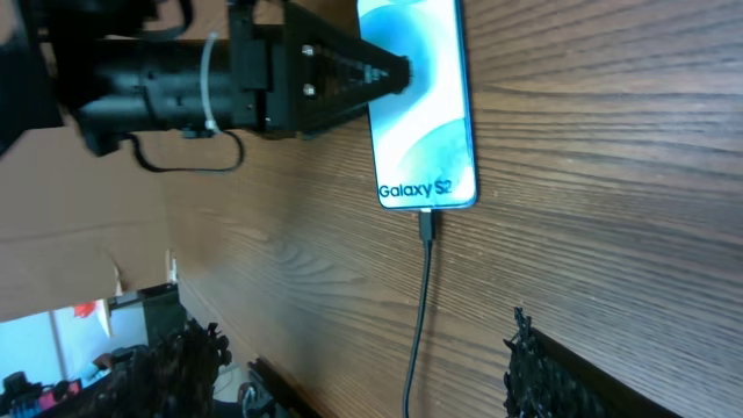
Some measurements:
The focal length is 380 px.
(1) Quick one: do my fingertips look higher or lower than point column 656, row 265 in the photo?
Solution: Lower
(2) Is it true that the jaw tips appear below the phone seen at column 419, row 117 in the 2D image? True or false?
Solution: True
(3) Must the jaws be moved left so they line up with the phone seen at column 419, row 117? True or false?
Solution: False
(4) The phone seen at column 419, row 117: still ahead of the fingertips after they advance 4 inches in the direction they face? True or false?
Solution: True
